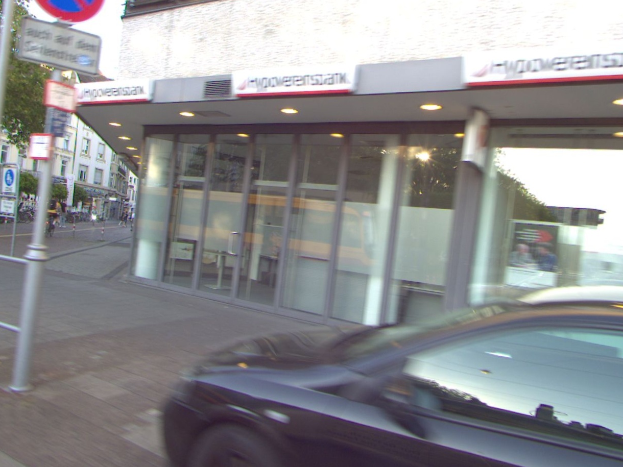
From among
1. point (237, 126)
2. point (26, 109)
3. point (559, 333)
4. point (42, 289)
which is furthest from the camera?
point (26, 109)

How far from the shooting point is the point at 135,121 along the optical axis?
9.42m

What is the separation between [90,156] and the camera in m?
75.7

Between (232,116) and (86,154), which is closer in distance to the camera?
(232,116)

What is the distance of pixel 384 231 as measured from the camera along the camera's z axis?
7.39 m

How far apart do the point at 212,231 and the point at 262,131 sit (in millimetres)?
1924

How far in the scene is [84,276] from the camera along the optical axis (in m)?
10.5

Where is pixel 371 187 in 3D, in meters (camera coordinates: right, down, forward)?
(1.70, -1.26, 14.35)

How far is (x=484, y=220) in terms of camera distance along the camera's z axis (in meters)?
6.83

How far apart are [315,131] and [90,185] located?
76193mm

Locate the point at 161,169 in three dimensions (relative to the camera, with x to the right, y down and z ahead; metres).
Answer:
(-3.01, -1.22, 10.08)

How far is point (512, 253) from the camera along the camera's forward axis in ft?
22.5

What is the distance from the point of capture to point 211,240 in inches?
353

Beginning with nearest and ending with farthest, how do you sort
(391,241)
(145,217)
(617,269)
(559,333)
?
(559,333) < (617,269) < (391,241) < (145,217)

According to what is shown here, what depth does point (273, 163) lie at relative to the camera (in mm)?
12636

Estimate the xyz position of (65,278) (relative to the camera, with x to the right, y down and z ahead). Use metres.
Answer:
(-4.92, 0.87, 10.03)

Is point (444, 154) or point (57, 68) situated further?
point (444, 154)

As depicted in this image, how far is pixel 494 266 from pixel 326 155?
4585 millimetres

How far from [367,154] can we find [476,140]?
4.09 meters

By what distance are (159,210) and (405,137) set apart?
5.19 m

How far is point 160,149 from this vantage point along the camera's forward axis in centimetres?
1007

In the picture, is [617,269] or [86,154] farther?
[86,154]

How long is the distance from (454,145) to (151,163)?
19.0 feet
